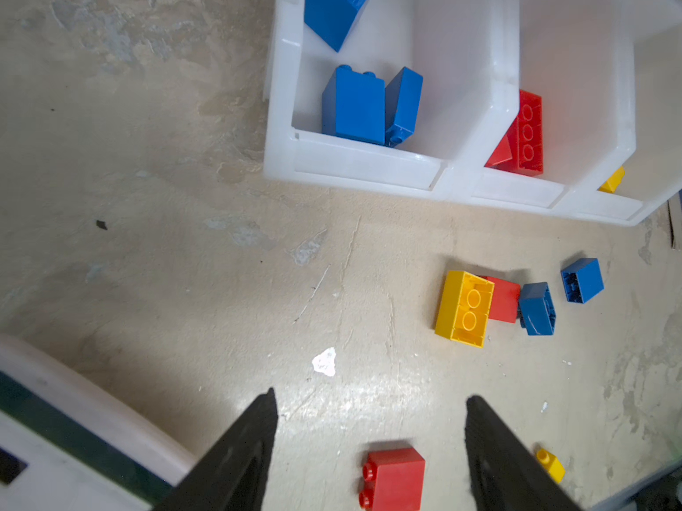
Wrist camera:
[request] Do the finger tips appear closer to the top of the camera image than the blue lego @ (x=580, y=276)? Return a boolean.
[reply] False.
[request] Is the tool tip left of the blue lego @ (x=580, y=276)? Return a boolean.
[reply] true
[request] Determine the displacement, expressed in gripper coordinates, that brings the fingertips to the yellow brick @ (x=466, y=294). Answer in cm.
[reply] You'd move 7 cm right, 4 cm down and 12 cm forward.
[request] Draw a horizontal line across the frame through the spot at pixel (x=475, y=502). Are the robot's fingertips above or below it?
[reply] In the frame, the robot's fingertips are above the spot at pixel (x=475, y=502).
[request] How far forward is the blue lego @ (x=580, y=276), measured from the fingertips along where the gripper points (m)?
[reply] Roughly 0.18 m.
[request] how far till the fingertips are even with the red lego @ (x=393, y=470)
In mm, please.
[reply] Around 53 mm forward.
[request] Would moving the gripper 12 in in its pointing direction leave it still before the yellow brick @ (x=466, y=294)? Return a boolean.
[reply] false
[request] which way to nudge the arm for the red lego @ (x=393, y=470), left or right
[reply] It's right for the red lego @ (x=393, y=470).
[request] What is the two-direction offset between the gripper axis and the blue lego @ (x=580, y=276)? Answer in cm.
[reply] Aligning the claw with the blue lego @ (x=580, y=276) in the end effector's frame takes 21 cm right and 7 cm down.
